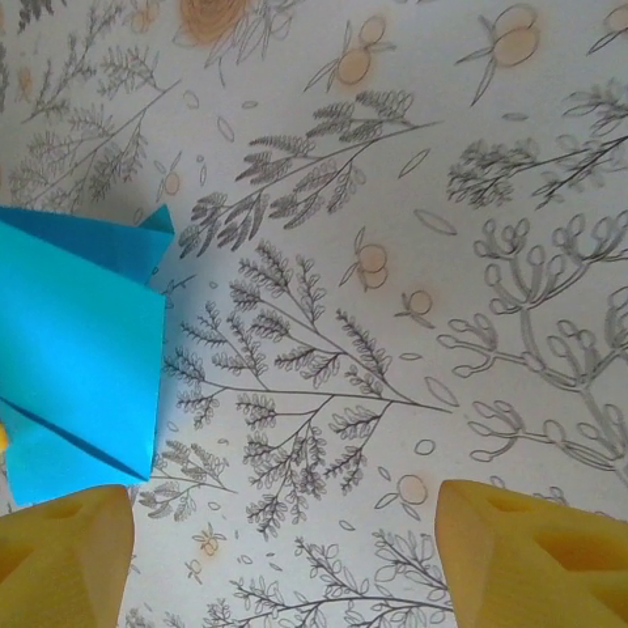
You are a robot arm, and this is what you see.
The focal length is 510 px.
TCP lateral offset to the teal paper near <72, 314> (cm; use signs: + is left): +8.1
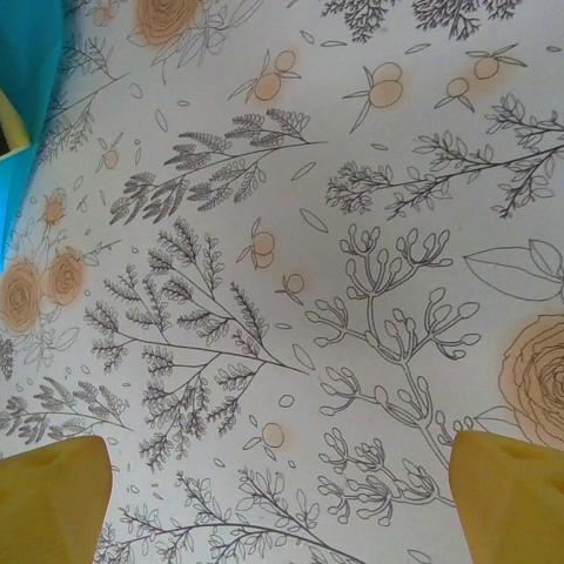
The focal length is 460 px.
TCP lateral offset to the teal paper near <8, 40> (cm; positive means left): +13.7
